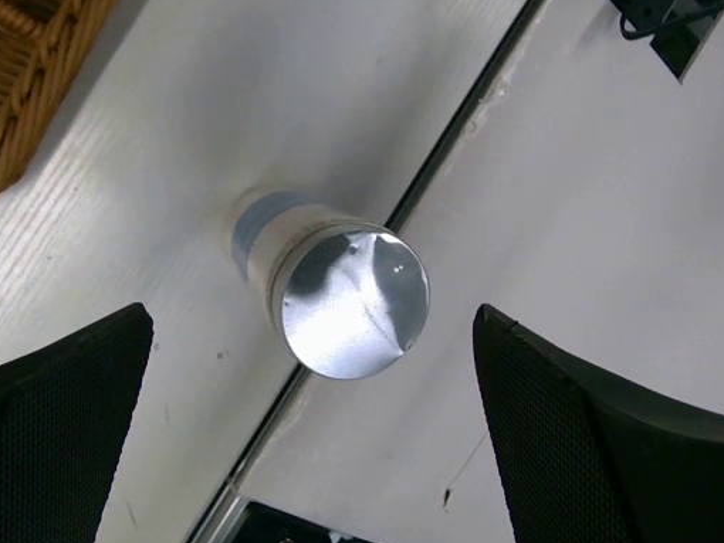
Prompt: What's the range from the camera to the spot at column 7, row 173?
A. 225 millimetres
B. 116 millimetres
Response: A.

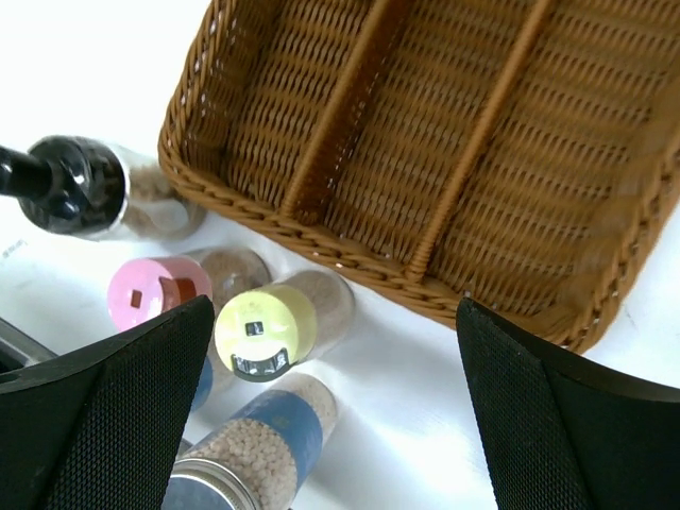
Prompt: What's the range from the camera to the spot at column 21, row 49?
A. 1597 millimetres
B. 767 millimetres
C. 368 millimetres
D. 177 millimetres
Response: C.

